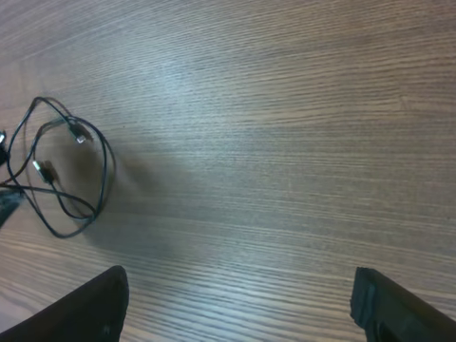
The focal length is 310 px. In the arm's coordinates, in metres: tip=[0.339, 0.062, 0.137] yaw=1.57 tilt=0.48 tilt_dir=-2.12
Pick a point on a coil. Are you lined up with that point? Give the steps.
Coil: at (65, 179)
Spot straight below the gripper: (327, 184)
Error right in the picture ≈ -0.306 m
Error up in the picture ≈ -0.028 m
Picture right, in the arm's axes = (cos(yaw), sin(yaw)) = (cos(1.57), sin(1.57)) = (0.001, 1.000)
Picture up, in the arm's axes = (-sin(yaw), cos(yaw)) = (-1.000, 0.001)
Move = error right * picture right + error up * picture up = -0.306 * (0.001, 1.000) + (-0.028) * (-1.000, 0.001) = (0.028, -0.306) m
Target = tip + move = (0.339, 0.062) + (0.028, -0.306) = (0.367, -0.244) m
Distance to move = sqrt(0.028^2 + (-0.306)^2) = 0.307 m
Lined up (within 0.02 m)? 0.307 >= 0.02, so no
